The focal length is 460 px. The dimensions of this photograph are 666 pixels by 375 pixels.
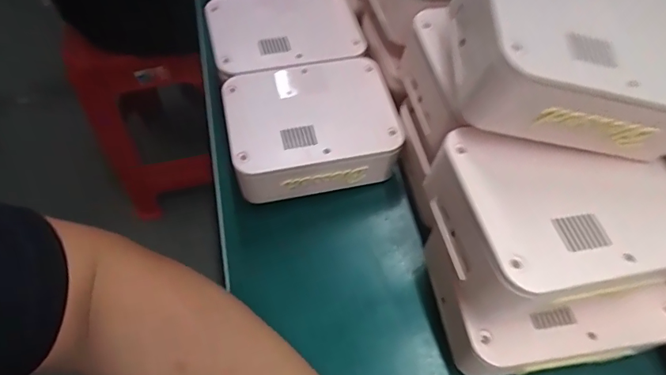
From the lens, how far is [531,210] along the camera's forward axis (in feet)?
0.770

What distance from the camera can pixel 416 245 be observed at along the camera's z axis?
353 mm

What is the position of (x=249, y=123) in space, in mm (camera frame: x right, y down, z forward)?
(-67, -52, 372)

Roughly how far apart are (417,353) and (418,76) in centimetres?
28.1

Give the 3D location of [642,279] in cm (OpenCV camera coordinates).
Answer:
(15.3, 4.5, 22.9)

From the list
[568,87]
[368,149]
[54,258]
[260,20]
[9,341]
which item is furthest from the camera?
[260,20]

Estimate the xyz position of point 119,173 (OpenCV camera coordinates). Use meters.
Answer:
(-0.621, -0.040, 1.348)

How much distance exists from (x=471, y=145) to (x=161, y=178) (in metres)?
1.030

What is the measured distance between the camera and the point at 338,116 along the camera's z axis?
369 mm

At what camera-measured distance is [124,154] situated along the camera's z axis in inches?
51.04

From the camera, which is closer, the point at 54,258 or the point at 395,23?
the point at 54,258

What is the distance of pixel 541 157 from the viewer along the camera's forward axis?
249 mm

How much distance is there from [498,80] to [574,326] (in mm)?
145

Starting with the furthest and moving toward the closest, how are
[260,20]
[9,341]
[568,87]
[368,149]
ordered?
[260,20] > [368,149] > [9,341] > [568,87]

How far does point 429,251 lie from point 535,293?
0.106 metres

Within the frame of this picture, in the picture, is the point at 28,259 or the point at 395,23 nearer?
the point at 28,259

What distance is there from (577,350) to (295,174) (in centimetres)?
20.6

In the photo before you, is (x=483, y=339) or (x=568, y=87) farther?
(x=483, y=339)

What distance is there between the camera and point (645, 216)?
24.7cm

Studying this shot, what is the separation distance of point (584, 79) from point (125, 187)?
1.366m

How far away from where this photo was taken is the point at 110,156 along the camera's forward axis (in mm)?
1316

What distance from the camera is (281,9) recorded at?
417 mm

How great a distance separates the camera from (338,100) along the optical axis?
37.5 cm
